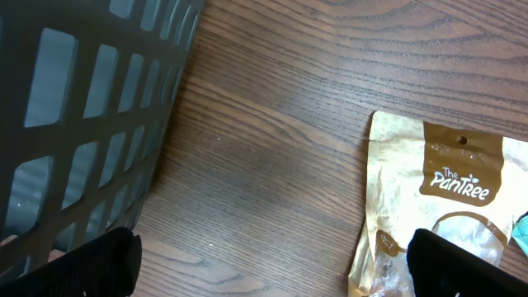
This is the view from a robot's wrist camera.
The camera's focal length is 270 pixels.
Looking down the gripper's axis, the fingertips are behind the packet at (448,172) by 0.125 meters.
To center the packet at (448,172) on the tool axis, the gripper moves 0.157 meters right and 0.046 meters down.
